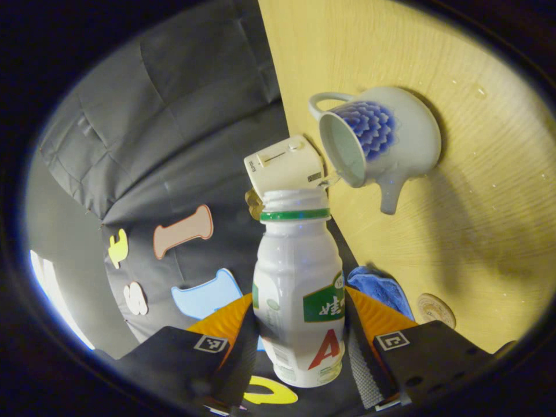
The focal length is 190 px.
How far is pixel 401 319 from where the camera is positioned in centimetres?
6.7

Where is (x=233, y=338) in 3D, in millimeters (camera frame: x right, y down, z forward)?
(-25, 72, 69)

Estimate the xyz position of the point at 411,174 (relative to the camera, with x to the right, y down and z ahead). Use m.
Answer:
(0.087, -0.027, 0.099)

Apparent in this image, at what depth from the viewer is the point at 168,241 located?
65.7cm

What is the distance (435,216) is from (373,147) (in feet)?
0.419

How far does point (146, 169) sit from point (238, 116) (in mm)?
522

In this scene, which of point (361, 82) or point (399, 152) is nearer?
point (399, 152)

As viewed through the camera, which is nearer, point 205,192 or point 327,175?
point 327,175

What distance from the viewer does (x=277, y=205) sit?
9.4 cm

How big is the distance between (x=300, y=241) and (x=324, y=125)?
0.309 ft

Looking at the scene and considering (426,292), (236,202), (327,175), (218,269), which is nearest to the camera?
(426,292)

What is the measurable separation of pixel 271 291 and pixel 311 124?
0.390m

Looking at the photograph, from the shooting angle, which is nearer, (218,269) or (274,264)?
(274,264)

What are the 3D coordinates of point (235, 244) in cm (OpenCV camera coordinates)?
(-14.1, 13.0, 59.2)

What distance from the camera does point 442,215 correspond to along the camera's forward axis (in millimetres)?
128

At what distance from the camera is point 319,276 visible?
0.083 m

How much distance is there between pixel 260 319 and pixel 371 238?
33.4 cm

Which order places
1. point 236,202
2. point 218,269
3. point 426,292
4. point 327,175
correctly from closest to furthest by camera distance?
point 426,292 < point 327,175 < point 218,269 < point 236,202

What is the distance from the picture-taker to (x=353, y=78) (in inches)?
5.71

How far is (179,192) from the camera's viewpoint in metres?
0.734

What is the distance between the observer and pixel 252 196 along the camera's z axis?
48.3cm

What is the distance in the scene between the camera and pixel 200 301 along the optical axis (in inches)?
20.54

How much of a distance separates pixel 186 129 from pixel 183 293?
710 millimetres
